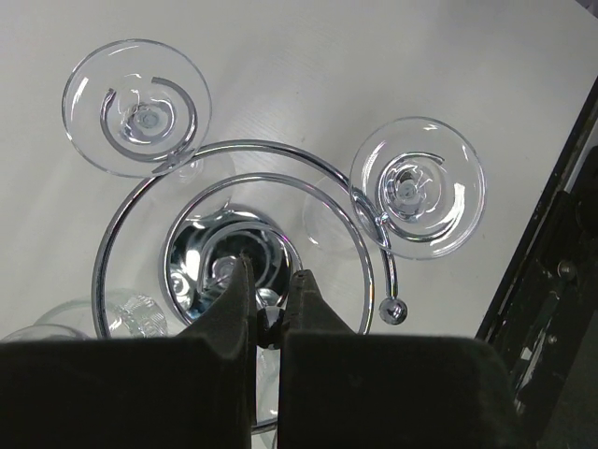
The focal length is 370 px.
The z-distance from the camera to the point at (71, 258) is 0.381 m.
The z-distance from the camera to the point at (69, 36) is 0.389 m.
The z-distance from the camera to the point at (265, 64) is 0.431 m.
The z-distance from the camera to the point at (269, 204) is 0.424 m.
